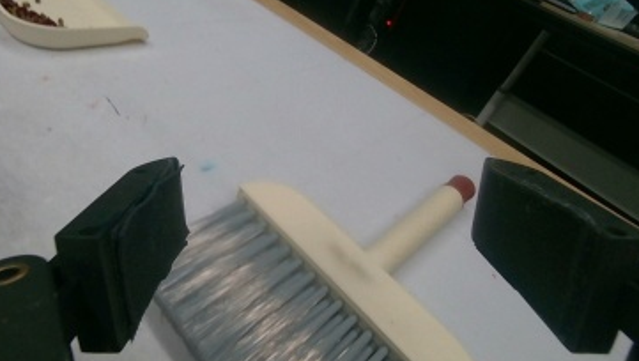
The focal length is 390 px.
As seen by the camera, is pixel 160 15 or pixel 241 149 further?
pixel 160 15

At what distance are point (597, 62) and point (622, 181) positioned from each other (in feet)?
1.43

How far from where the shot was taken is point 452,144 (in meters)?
0.39

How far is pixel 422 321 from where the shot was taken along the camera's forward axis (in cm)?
19.2

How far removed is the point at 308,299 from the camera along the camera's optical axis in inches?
7.35

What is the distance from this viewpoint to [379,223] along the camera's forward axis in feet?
0.89

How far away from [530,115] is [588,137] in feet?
0.67

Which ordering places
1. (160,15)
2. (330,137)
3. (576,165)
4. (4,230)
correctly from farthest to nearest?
1. (576,165)
2. (160,15)
3. (330,137)
4. (4,230)

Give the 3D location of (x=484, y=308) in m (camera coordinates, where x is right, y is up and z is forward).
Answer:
(0.101, -0.079, 0.245)

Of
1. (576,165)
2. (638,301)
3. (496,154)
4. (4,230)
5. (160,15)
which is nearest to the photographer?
(638,301)

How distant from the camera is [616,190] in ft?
4.74

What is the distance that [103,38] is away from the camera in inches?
12.14

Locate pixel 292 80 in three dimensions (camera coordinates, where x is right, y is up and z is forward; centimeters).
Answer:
(-2.7, 10.0, 38.2)

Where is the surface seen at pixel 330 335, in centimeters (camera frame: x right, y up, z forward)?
(0.5, -7.0, 17.8)

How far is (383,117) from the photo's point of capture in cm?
38.7

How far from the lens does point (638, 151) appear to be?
1366 mm

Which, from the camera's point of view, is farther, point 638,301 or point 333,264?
point 333,264

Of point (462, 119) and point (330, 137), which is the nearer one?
point (330, 137)

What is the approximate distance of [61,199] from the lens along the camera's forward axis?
19.8 cm

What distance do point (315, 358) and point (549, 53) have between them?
1.57m

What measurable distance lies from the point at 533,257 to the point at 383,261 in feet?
0.47

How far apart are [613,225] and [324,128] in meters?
0.28

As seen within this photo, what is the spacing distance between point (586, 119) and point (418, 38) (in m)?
0.78
